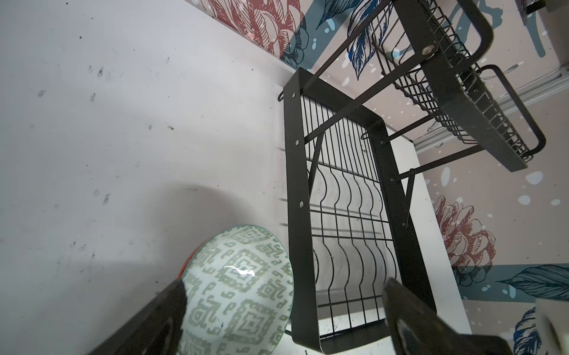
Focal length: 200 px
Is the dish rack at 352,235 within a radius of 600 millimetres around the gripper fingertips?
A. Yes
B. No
A. Yes
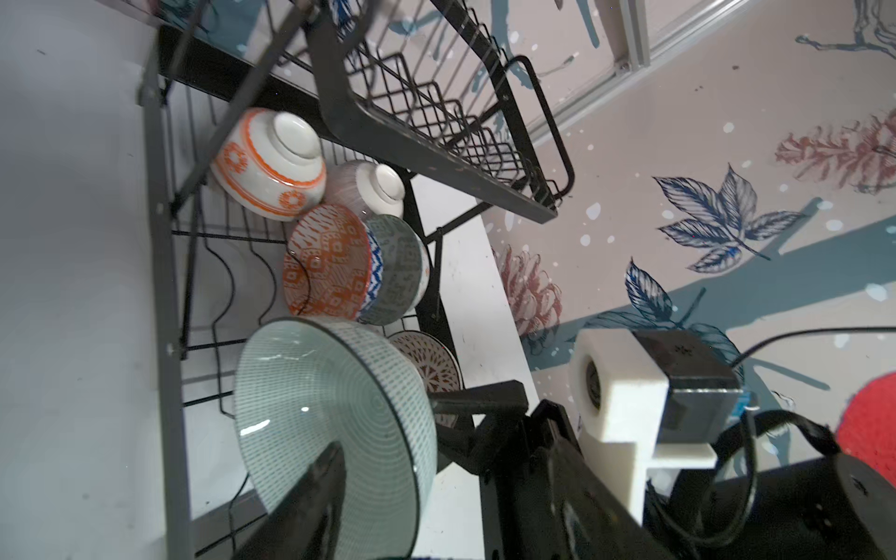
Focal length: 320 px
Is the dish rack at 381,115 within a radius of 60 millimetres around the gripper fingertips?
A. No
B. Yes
A. No
